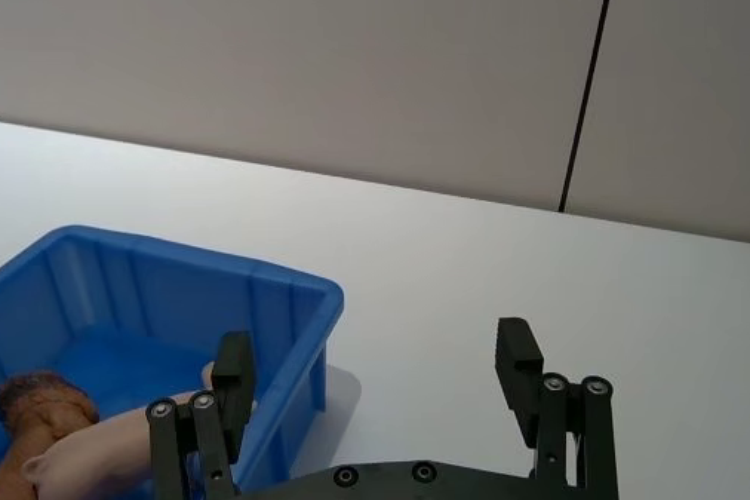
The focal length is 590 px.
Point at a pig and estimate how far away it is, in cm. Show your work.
Position in the image: (107, 447)
Edge pixels: (76, 432), (113, 494)
Size in the image = sqrt((113 - 76)^2 + (494 - 432)^2) = 72 px
True size ≈ 3.0 cm
Depth = focal length * true size / size in the image = 590 * 3.0 / 72 = 24.6 cm
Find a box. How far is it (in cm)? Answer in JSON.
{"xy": [183, 267], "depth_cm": 31.6}
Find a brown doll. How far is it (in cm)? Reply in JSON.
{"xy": [25, 410], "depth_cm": 26.8}
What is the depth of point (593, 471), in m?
0.124
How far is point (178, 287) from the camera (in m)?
0.324
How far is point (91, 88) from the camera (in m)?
0.578
